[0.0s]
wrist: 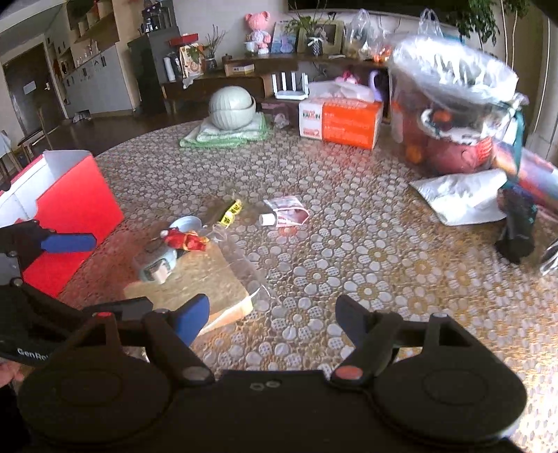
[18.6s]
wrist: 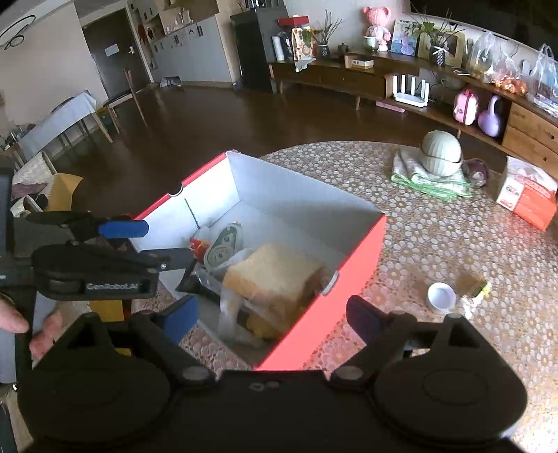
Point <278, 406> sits 1.8 in from the camera.
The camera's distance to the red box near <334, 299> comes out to 9.7 in.
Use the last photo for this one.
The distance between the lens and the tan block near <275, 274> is 10.4 in.
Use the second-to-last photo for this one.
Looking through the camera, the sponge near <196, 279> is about 8.5 in away.
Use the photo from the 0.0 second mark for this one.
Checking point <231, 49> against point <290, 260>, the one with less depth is point <290, 260>.
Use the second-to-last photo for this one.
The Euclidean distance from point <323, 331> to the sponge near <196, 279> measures 4.5 in.
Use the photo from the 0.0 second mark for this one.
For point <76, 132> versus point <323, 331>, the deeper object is point <76, 132>.
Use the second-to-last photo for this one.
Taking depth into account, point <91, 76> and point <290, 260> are 161.7 in apart.
